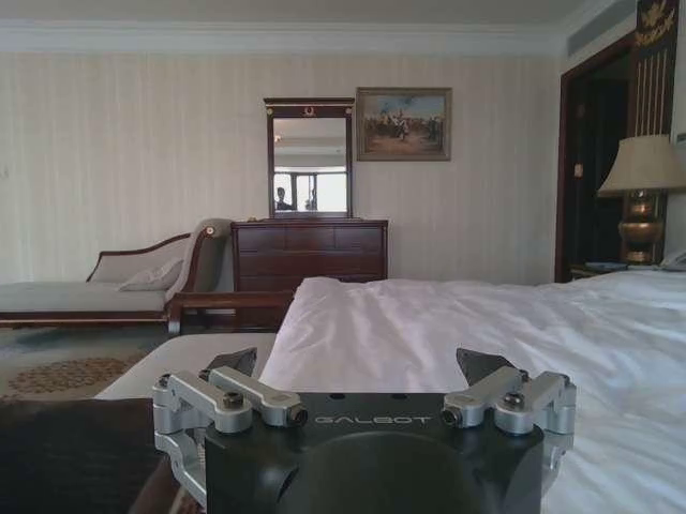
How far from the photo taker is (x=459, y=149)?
3.58 m

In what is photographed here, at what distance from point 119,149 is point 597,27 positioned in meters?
3.82

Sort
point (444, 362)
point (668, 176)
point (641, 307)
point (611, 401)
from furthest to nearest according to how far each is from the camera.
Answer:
point (668, 176) > point (641, 307) > point (444, 362) > point (611, 401)

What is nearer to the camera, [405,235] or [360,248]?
[360,248]

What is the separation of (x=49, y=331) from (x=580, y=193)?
446.2 centimetres

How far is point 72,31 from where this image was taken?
333.5 cm

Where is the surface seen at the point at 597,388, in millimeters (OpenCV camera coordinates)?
(373, 184, 601)

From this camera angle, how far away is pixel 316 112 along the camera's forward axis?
135.66 inches

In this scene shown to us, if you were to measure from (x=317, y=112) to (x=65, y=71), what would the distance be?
2056 millimetres

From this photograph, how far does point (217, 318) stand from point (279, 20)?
2.48m

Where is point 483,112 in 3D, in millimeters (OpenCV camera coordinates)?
(1237, -1259, 3559)

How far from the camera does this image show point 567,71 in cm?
345.5

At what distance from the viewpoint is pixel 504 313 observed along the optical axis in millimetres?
1096

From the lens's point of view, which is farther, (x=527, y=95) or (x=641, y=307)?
(x=527, y=95)

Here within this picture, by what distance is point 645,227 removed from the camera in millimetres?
2336

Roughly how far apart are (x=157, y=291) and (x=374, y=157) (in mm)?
2004

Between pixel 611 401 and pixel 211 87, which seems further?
pixel 211 87

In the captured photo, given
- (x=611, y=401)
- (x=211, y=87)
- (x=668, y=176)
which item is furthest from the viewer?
(x=211, y=87)

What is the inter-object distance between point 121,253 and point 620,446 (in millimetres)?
3661

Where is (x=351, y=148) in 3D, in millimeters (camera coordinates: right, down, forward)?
(106, -938, 3502)

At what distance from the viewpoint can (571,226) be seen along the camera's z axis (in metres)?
3.53

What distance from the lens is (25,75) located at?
3346mm

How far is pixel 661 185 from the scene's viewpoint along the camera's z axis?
2.21 metres
